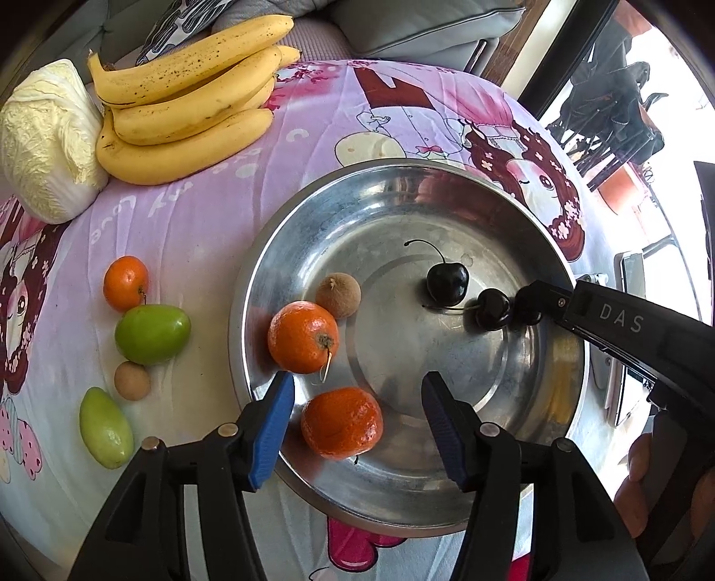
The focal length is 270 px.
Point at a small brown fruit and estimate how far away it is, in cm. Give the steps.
Pixel: (338, 294)
Opposite edges: (322, 280), (357, 309)
Size in the image = sqrt((357 - 322)**2 + (309 - 280)**2) = 45 px
Real size ~ 2.5 cm
Depth = focal length * real size / size in the image = 270 * 2.5 / 45 = 15.0 cm
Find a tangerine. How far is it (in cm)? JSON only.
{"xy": [341, 423], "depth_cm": 11.4}
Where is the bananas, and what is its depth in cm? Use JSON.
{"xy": [187, 102], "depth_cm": 13.3}
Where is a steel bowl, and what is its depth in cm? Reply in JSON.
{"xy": [527, 215], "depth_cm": 16.7}
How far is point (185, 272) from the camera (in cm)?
15.4
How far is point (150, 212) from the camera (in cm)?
16.3
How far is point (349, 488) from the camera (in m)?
0.120
